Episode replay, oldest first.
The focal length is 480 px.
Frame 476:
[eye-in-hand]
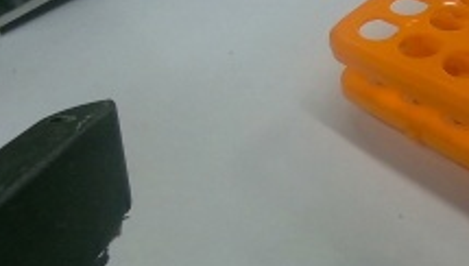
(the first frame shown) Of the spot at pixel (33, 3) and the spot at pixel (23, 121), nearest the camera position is the spot at pixel (23, 121).
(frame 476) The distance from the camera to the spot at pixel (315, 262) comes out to 188 millimeters.
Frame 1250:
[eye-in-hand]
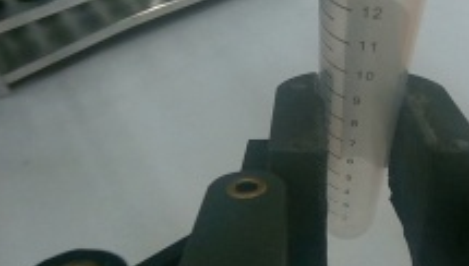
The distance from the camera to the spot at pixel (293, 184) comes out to 78 millimeters.
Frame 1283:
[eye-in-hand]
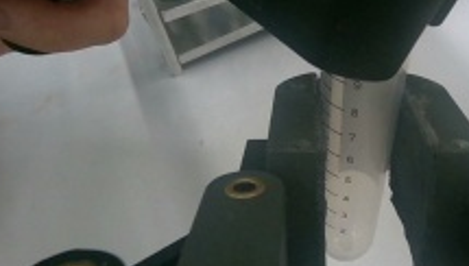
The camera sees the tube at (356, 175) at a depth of 96 millimeters.
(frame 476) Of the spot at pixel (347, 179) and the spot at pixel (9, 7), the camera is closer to the spot at pixel (347, 179).
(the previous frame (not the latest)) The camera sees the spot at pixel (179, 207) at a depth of 221 millimeters.
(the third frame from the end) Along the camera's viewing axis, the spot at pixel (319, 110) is 246 millimeters out.
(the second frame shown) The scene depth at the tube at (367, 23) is 70 millimeters.
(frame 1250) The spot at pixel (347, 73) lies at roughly 78 millimeters from the camera.
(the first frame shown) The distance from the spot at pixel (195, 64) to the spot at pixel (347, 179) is 135 millimeters.
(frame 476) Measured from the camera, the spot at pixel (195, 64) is 303 millimeters away.
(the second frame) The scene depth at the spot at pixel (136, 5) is 298 millimeters.
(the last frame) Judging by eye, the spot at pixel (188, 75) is 284 millimeters from the camera.
